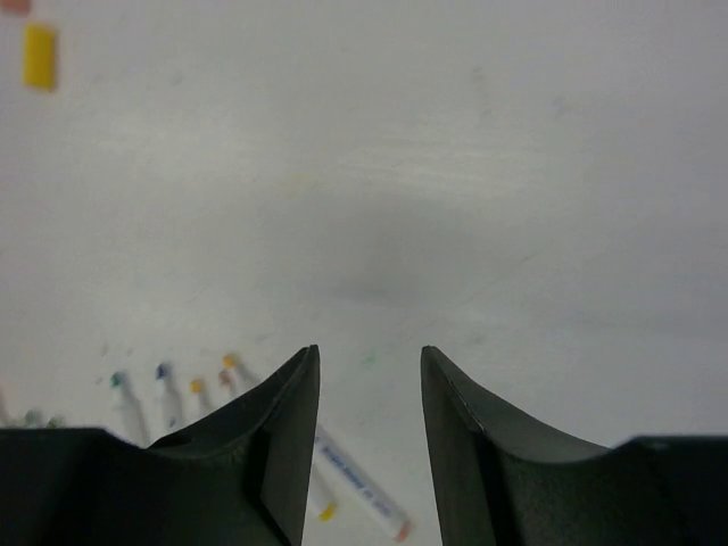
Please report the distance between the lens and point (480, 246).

9.0 inches

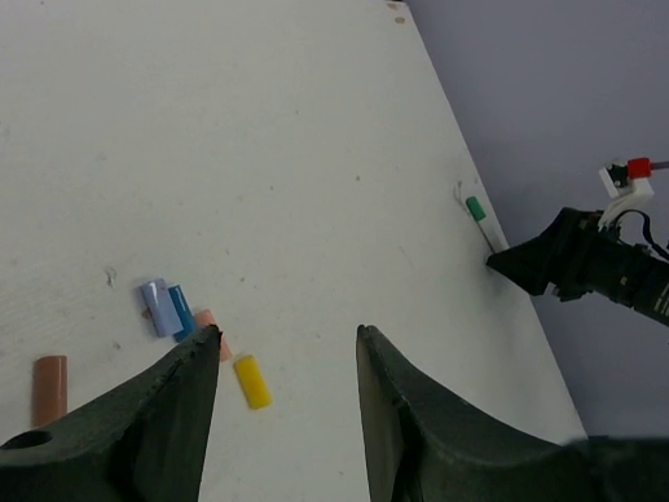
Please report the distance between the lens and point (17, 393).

8.3 inches

